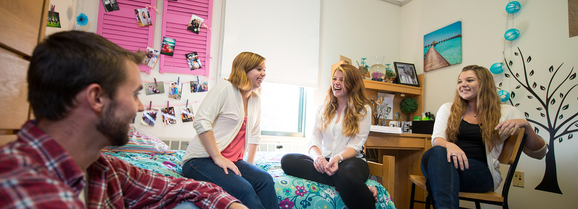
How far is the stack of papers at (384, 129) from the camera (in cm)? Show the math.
Opposite edges: (370, 128), (402, 131)
Actual size ≈ 26.5 cm
Size in pixels = √((402 - 370)² + (131 - 128)²) = 32 px
Focal length ≈ 270 px
Depth = focal length · actual size / size in pixels = 270 · 26.5 / 32 = 223.6 cm
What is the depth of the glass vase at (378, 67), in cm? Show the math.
Opposite edges: (378, 55), (377, 81)
Actual size ≈ 26.5 cm
Size in pixels = √((378 - 377)² + (81 - 55)²) = 26 px
Depth = focal length · actual size / size in pixels = 270 · 26.5 / 26 = 275.2 cm
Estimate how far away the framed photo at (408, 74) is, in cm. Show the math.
Opposite edges: (393, 62), (420, 86)
Actual size ≈ 38.8 cm
Size in pixels = √((420 - 393)² + (86 - 62)²) = 36 px
Depth = focal length · actual size / size in pixels = 270 · 38.8 / 36 = 291.0 cm
